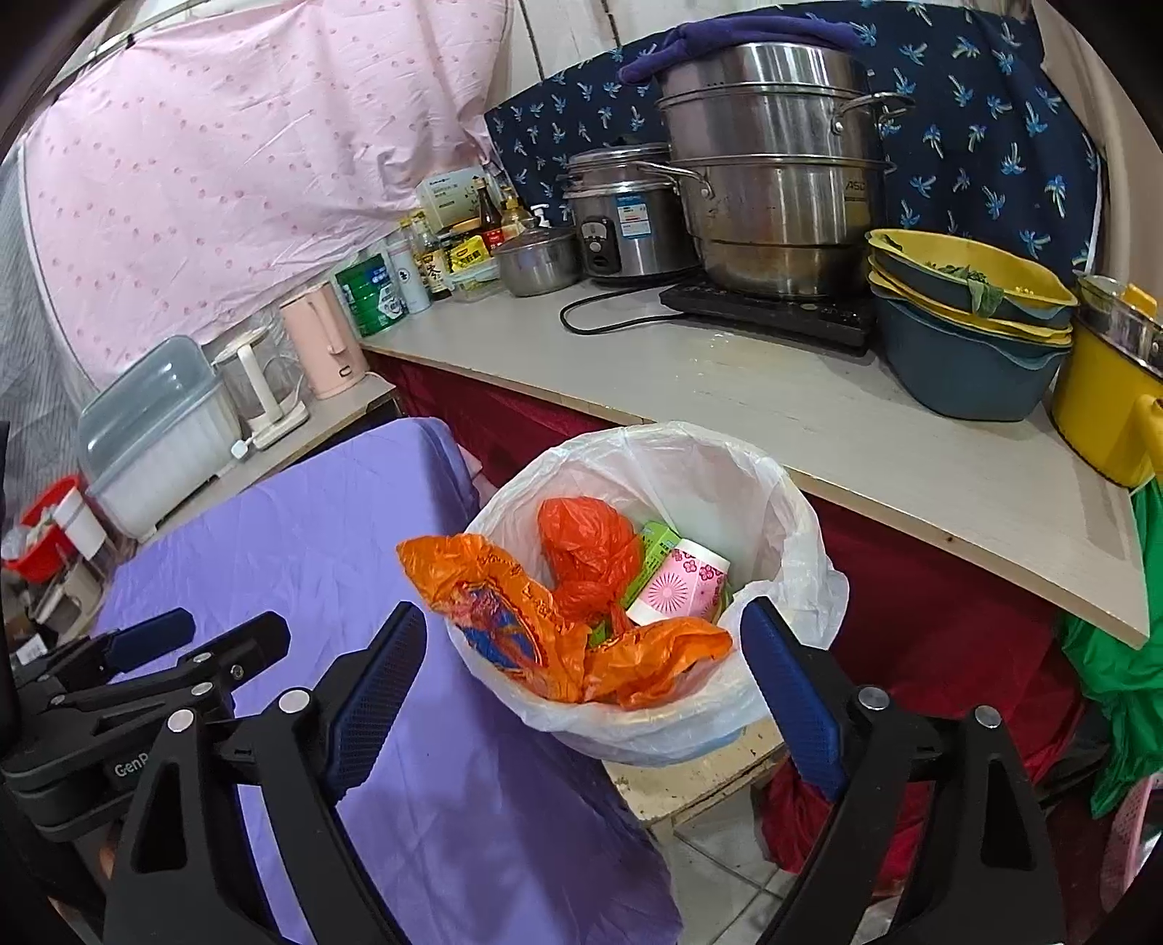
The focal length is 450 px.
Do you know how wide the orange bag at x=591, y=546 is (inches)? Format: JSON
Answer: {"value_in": 3}
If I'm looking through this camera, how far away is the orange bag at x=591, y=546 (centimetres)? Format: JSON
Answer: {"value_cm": 36}
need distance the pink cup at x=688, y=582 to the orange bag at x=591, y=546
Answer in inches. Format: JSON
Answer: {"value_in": 3}
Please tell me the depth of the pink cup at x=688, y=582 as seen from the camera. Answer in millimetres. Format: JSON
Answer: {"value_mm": 364}
